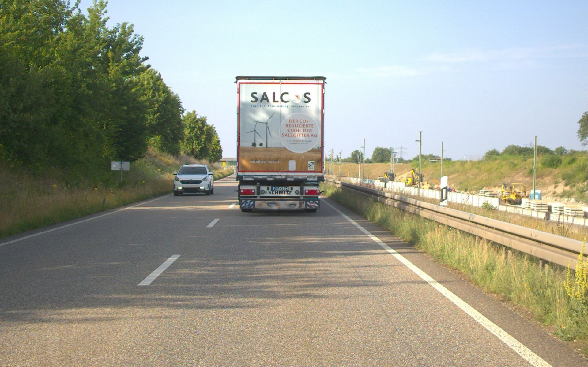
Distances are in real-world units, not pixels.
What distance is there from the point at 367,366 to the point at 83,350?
236 centimetres

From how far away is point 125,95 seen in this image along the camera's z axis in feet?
195

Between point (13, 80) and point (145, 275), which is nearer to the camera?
point (145, 275)

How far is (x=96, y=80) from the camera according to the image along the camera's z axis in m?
54.9

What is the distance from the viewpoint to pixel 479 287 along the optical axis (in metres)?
13.3

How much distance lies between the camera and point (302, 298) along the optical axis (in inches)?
477

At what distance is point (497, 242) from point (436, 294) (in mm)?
2687

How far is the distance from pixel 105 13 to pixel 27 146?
63.3 feet

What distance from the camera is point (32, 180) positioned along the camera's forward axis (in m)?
39.7

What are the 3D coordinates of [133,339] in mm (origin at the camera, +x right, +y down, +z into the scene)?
(-1393, 1391, 9217)

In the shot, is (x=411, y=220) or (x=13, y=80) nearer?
(x=411, y=220)

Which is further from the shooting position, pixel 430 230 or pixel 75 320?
pixel 430 230

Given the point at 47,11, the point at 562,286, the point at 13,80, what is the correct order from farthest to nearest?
the point at 47,11
the point at 13,80
the point at 562,286

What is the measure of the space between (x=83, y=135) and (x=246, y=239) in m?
32.7

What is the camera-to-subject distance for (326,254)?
58.8 feet

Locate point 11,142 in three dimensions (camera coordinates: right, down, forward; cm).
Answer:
(-1076, -142, 4031)

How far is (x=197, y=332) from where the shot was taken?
962 cm

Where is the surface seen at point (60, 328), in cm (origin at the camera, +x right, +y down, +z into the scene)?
(-218, 139, 987)

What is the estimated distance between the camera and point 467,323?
406 inches

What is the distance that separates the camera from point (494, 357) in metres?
8.47

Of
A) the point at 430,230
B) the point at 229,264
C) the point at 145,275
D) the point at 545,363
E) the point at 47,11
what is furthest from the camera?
the point at 47,11

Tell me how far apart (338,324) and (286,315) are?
2.59 ft

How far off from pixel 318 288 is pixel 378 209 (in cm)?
1706
